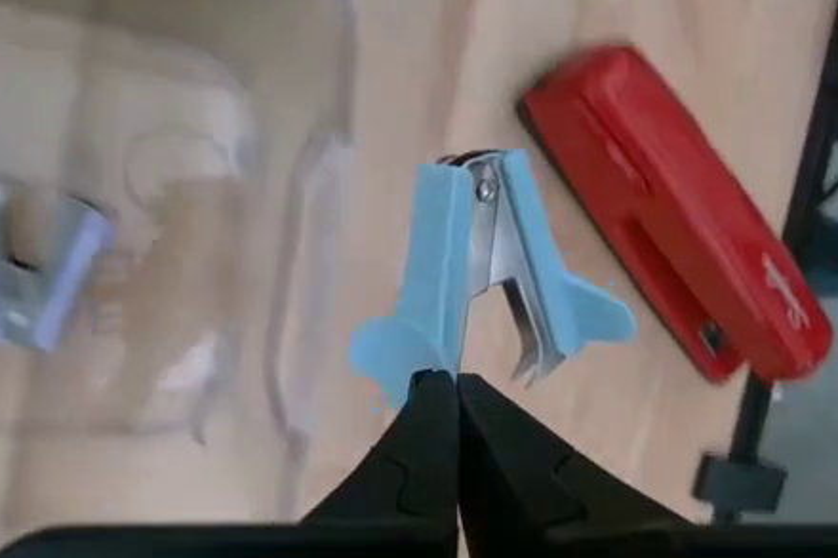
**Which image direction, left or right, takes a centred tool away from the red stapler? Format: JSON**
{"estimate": "left"}

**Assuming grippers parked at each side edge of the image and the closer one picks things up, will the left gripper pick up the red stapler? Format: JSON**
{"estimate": "no"}

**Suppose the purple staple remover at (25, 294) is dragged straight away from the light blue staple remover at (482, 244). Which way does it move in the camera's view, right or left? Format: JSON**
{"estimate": "left"}

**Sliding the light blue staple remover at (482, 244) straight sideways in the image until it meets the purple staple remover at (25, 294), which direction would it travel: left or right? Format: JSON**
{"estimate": "left"}

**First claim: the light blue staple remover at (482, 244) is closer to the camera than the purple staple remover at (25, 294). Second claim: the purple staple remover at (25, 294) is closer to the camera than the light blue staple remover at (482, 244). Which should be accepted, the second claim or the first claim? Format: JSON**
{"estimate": "the first claim"}

